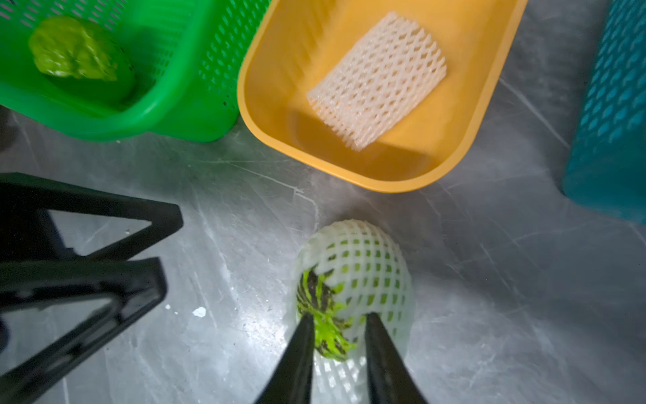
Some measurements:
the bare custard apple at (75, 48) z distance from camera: 21.0 cm
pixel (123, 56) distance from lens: 23.8 cm
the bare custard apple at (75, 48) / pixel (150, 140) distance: 8.9 cm
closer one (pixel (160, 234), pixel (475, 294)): pixel (160, 234)
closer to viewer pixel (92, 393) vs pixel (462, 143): pixel (462, 143)
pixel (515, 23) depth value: 13.2 cm
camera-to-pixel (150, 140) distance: 25.7 cm
